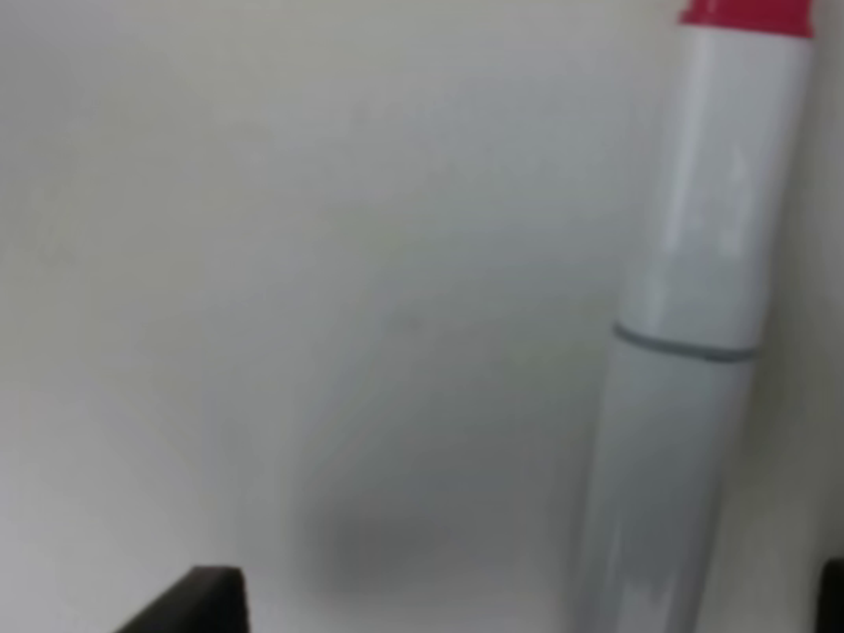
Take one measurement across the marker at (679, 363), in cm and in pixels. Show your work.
Real span ≈ 1.8 cm
Edges: (610, 348), (751, 380)
Apparent span = sqrt((751 - 610)^2 + (380 - 348)^2) = 145 px
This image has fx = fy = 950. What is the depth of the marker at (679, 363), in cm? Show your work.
Depth = focal length * real span / apparent span = 950 * 1.8 / 145 = 11.8 cm
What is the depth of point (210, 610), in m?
0.109
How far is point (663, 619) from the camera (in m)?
0.125
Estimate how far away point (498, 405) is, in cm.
12.8
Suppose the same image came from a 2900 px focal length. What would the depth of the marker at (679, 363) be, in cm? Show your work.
Depth = focal length * real span / apparent span = 2900 * 1.8 / 145 = 36.0 cm
